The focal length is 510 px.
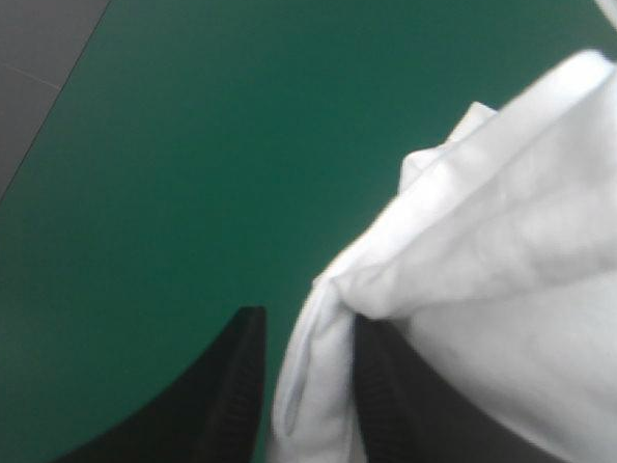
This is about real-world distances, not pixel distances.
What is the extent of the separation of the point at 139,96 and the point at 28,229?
159mm

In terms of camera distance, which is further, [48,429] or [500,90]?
[48,429]

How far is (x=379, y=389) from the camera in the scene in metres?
0.095

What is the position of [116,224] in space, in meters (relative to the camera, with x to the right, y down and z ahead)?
(-0.128, -0.005, 0.344)

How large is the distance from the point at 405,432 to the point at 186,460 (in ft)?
0.098

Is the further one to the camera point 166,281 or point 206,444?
point 166,281

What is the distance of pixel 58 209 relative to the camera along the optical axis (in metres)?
0.405

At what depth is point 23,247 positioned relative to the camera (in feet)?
1.402

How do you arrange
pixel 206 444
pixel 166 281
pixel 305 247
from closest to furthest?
pixel 206 444 → pixel 305 247 → pixel 166 281

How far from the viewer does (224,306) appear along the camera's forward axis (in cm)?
25.8

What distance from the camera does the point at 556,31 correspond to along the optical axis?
0.601 ft

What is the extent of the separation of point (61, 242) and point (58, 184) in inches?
2.30

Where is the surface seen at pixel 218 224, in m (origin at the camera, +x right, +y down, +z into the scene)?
(-0.049, -0.004, 0.277)

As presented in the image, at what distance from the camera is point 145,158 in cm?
34.2

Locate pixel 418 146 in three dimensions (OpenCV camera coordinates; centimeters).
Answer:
(4.5, -3.5, 20.9)

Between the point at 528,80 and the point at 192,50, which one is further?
the point at 192,50

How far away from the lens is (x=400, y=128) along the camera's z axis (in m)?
0.216

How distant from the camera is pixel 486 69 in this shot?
0.647ft

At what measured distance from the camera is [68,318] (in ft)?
1.150

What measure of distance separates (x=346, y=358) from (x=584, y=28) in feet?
0.470

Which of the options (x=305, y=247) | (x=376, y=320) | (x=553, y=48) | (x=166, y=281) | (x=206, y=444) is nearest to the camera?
(x=206, y=444)

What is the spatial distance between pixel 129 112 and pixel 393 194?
0.243 m

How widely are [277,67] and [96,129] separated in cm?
19.0
